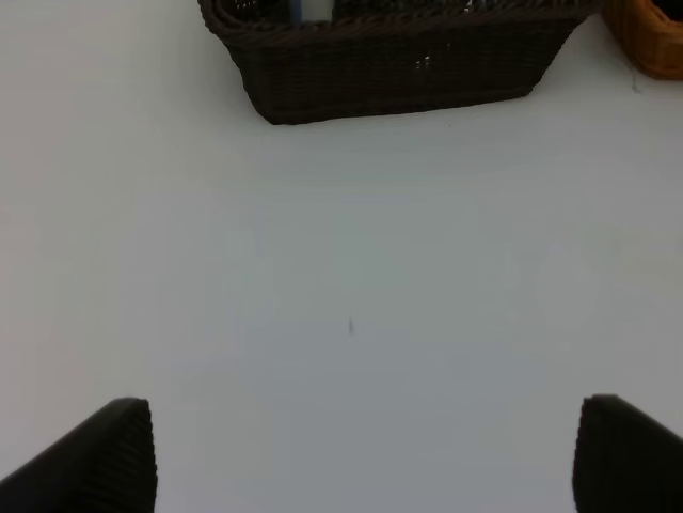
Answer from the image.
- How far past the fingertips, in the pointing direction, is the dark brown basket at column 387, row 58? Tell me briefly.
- It's 40.0 centimetres.
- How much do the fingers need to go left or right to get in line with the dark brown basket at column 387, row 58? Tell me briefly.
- Estimate: 2.9 centimetres to the right.
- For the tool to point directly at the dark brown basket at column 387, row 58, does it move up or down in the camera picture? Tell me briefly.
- Up.
